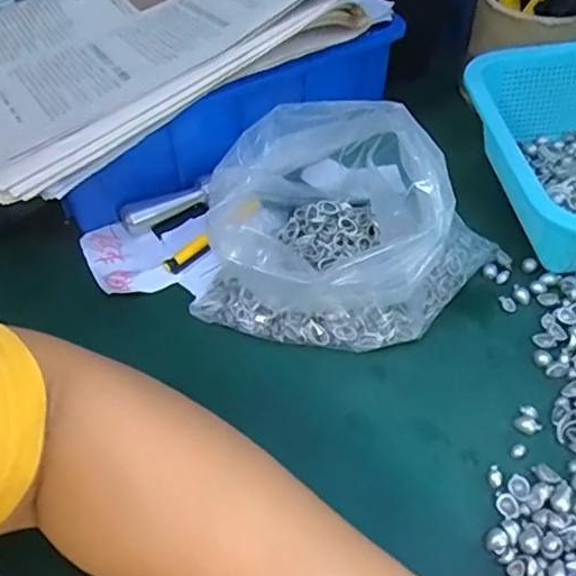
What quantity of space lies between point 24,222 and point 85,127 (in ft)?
0.451

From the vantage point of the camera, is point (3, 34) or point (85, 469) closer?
point (85, 469)

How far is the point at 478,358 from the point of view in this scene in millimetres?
383

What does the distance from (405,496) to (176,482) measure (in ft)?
0.471

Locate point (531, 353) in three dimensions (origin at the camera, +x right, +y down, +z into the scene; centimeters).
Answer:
(14.8, 4.0, 38.3)

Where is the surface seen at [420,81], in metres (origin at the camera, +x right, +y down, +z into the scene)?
(0.118, -0.184, 0.561)

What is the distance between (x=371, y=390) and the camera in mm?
370

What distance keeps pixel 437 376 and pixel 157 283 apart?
0.638 feet

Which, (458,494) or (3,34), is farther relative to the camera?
(3,34)

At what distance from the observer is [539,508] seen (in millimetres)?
318

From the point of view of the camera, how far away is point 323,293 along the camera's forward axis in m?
0.346

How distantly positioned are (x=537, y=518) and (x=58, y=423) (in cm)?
23.3

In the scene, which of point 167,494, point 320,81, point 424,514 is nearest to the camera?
point 167,494

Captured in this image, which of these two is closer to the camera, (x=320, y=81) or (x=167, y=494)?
(x=167, y=494)

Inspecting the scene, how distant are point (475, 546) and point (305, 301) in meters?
0.156

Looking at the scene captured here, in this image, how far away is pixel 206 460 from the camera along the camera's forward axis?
25.4 cm

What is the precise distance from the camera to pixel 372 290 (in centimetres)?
34.9

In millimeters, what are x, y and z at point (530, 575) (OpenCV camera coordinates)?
(115, 136, 298)

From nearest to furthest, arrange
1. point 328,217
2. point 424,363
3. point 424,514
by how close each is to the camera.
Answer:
point 424,514 < point 424,363 < point 328,217

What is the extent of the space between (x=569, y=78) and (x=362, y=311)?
0.256m

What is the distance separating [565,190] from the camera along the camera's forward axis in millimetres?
451

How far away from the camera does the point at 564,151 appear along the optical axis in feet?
1.598

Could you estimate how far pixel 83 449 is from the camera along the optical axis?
0.811 feet
